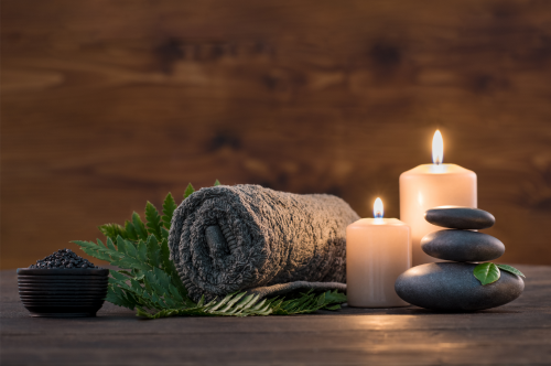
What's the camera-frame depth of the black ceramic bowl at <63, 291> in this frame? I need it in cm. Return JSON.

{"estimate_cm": 73.7}

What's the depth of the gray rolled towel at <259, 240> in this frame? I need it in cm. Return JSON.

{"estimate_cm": 77.1}

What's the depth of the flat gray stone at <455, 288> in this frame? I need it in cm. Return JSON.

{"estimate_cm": 77.4}

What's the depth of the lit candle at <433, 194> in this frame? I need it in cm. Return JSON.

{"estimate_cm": 88.0}

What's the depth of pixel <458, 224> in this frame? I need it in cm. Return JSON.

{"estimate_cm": 80.3}

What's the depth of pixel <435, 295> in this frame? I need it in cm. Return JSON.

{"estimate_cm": 77.7}

